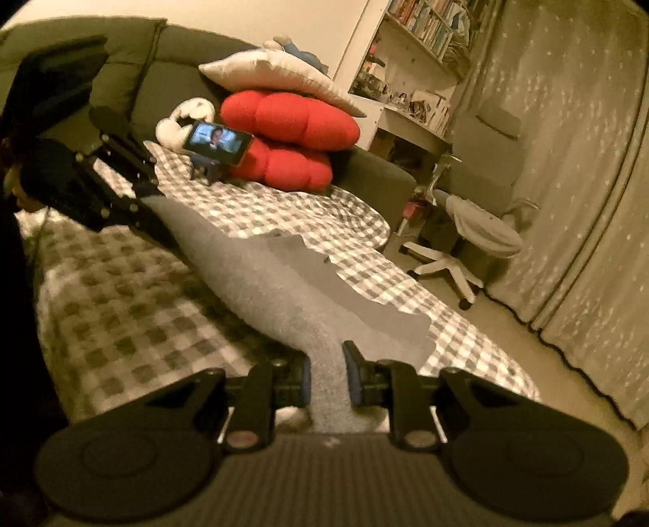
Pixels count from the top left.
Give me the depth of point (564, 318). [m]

1.418 metres

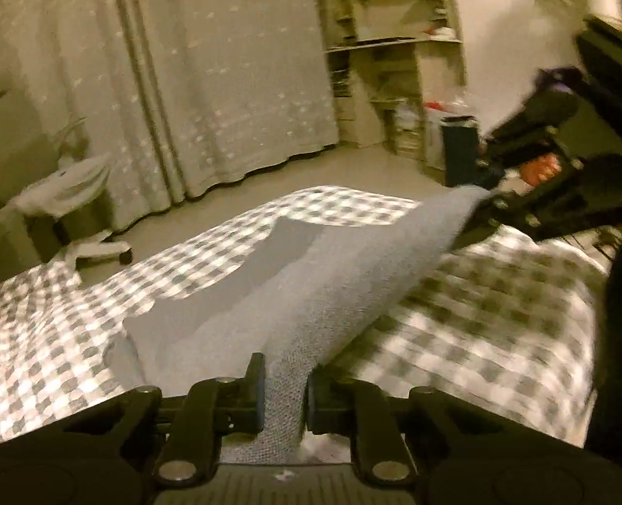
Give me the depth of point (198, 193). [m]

2.008 metres

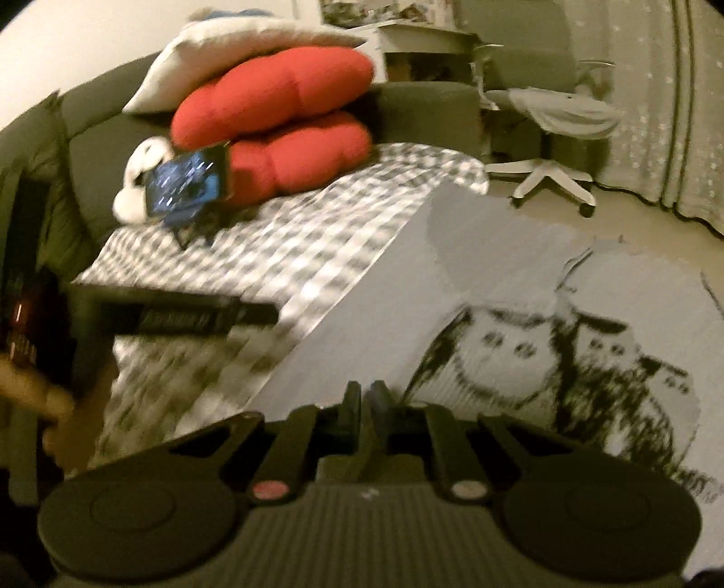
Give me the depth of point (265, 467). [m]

0.062 metres

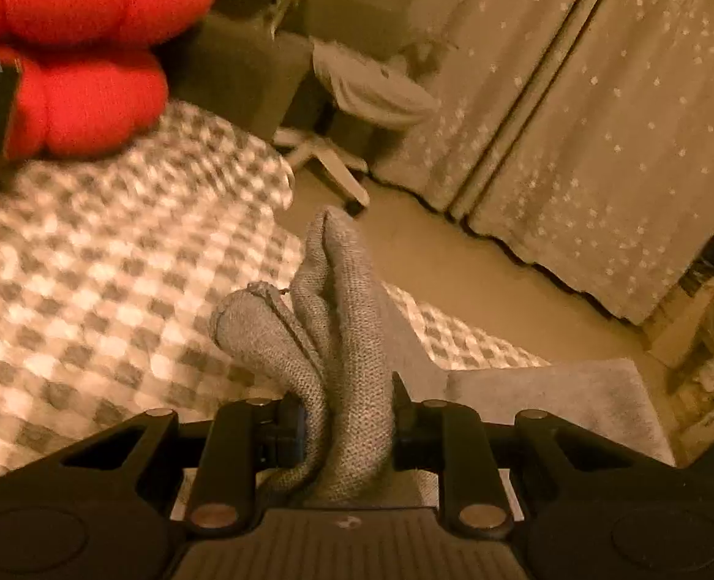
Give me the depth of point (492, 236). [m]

2.024 metres

